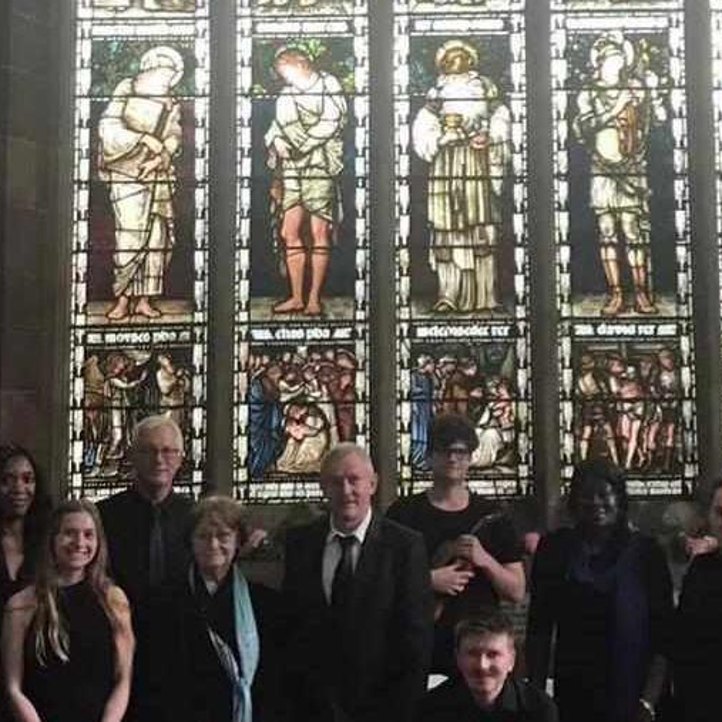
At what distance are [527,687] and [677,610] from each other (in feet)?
1.78

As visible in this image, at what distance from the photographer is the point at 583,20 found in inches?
306

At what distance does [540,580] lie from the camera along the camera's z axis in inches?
197

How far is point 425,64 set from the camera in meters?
7.77

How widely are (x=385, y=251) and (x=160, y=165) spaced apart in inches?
45.1

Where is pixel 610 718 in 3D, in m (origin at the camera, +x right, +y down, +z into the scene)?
(0.74, 1.06, 4.81)

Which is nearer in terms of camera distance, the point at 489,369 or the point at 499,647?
the point at 499,647

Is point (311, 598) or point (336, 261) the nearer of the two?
point (311, 598)

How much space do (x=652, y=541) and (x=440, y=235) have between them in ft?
9.55

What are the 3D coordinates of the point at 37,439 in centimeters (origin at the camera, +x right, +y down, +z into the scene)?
(-143, 35, 721)

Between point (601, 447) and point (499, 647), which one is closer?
point (499, 647)

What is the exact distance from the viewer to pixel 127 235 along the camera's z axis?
7.65 metres

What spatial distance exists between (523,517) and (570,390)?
63cm

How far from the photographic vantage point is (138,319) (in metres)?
7.58

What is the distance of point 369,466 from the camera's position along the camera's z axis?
16.1ft

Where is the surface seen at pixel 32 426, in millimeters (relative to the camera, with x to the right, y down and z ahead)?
(-1446, 288, 7178)

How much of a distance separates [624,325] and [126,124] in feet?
8.31

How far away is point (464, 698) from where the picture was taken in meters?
4.57

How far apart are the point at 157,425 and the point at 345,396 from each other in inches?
97.4

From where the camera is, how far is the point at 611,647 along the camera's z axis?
4.83 metres

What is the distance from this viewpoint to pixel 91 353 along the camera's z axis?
7552 mm
